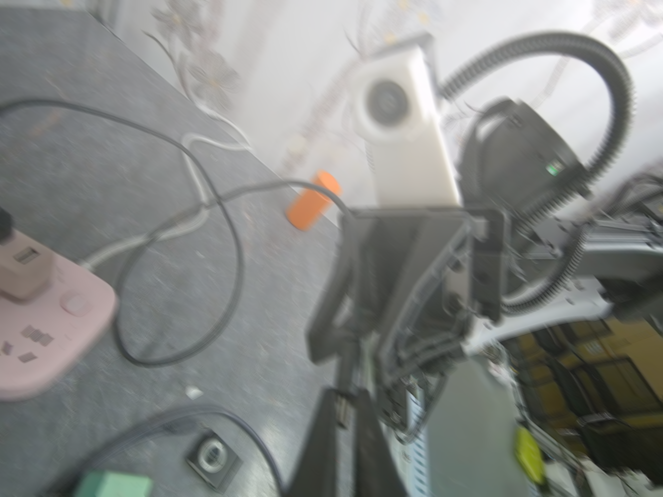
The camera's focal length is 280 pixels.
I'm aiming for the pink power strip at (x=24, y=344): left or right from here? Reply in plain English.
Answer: Left for the pink power strip at (x=24, y=344).
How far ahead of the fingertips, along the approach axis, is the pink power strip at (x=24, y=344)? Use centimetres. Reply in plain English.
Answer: I'd say 9 centimeters.
